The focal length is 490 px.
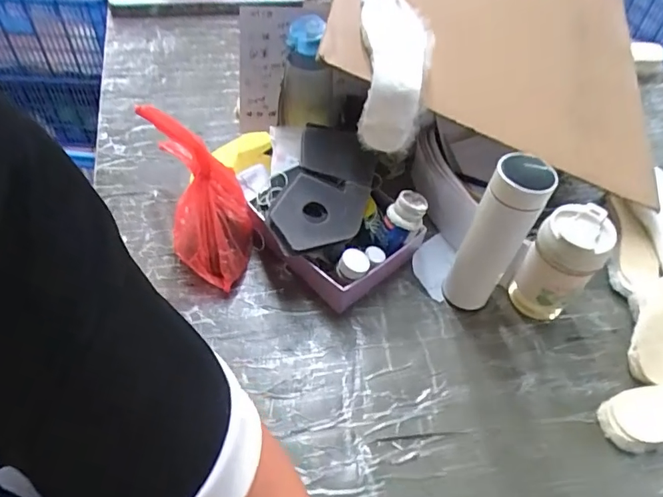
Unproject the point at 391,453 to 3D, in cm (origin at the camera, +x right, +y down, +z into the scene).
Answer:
(6.8, 23.0, 54.6)

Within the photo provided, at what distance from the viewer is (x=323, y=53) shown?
0.613 meters

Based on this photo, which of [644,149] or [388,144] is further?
[644,149]

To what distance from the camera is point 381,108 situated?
617 millimetres

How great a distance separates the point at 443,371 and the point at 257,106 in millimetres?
492

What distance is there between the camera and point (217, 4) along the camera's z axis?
3.344 feet

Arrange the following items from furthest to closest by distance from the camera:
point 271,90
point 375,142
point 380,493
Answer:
point 271,90
point 375,142
point 380,493

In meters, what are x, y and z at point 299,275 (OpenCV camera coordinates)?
(-0.045, 0.038, 0.678)

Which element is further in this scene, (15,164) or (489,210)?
(489,210)

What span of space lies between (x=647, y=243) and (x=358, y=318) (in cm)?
44.9

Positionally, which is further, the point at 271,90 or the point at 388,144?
the point at 271,90

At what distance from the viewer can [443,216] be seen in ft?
2.402

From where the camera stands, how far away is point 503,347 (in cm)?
65.0

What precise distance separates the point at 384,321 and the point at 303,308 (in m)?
0.110

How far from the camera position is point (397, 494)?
0.519 meters

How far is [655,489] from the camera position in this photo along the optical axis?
1.753 feet

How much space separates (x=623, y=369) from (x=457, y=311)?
0.715 feet

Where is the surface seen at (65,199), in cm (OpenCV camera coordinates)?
(-12.3, -2.3, 22.5)

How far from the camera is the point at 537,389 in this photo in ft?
2.017

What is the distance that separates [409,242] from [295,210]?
0.527 feet

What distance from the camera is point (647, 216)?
2.377 feet

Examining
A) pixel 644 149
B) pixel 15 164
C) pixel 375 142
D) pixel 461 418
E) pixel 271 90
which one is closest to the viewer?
pixel 15 164

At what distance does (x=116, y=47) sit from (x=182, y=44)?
125 millimetres
